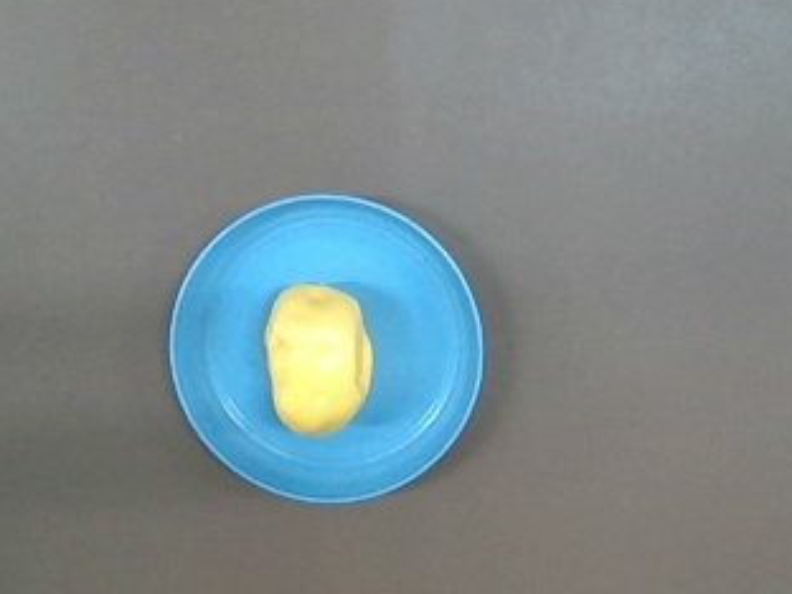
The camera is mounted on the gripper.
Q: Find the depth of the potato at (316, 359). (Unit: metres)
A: Its depth is about 0.585m.
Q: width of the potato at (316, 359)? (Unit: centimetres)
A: About 6.2cm across.
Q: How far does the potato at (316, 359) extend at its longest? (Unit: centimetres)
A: It's 9.0cm long.
